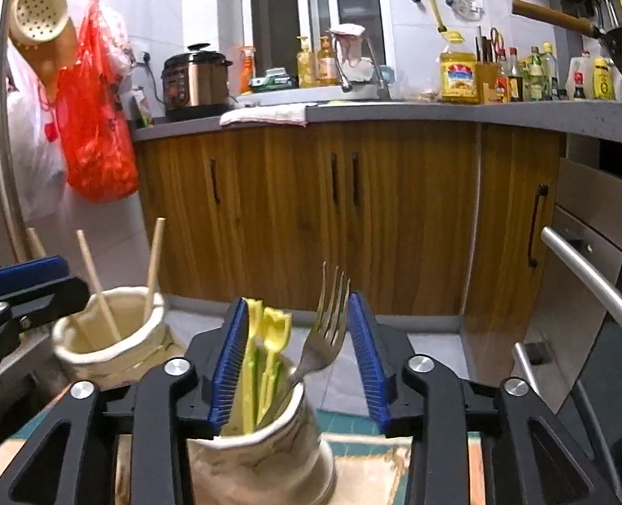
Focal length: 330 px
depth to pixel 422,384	75 mm
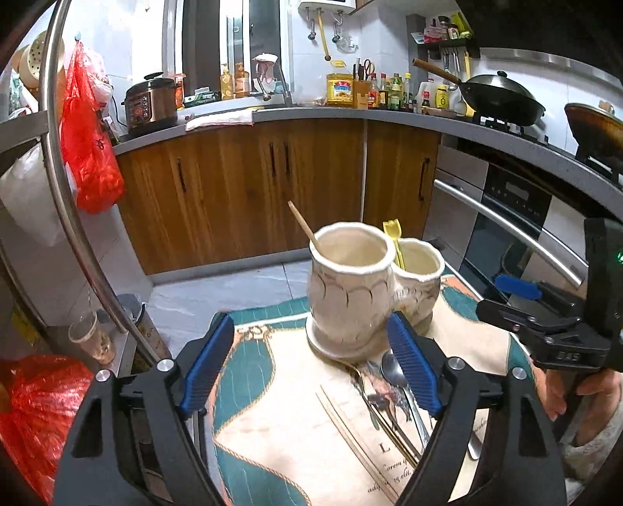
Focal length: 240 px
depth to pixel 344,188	1126 mm
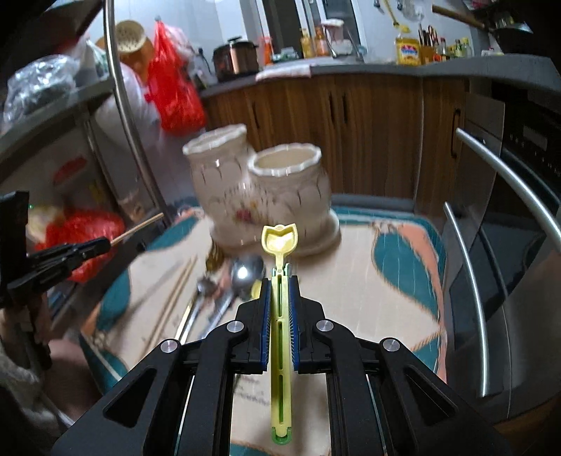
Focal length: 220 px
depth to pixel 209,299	239 mm
